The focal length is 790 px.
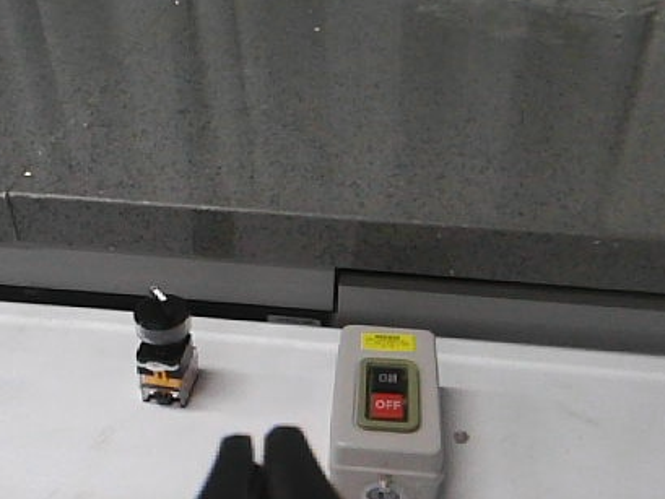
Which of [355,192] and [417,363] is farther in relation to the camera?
[355,192]

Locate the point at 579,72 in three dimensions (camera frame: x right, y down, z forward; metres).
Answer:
(0.204, -0.147, 0.691)

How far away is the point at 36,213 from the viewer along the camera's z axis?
20.08 inches

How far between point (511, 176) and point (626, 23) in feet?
1.131

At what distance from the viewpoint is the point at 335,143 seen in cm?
57.3

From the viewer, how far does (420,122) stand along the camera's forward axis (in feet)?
1.981

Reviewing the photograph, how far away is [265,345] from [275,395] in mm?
48

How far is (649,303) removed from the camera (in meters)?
0.517

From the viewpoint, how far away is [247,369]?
0.511m

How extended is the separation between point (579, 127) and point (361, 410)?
29.9 centimetres

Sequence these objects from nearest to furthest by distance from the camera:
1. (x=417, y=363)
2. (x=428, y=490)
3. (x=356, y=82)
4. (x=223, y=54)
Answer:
1. (x=428, y=490)
2. (x=417, y=363)
3. (x=356, y=82)
4. (x=223, y=54)

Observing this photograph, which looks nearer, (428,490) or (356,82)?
(428,490)

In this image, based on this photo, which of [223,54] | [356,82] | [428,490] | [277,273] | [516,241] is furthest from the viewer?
[223,54]

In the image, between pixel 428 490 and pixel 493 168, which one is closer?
pixel 428 490

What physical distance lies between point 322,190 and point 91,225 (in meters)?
0.152

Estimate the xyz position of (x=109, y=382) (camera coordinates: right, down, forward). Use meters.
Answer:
(-0.142, 0.085, 0.498)

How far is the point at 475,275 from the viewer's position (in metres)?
0.504

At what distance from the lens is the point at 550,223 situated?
0.490m

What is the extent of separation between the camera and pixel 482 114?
24.38 inches

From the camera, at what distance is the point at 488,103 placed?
2.089ft

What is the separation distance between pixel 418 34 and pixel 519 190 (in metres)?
0.294

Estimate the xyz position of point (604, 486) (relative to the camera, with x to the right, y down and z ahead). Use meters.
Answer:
(0.146, 0.129, 0.443)

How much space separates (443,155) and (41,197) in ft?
0.893
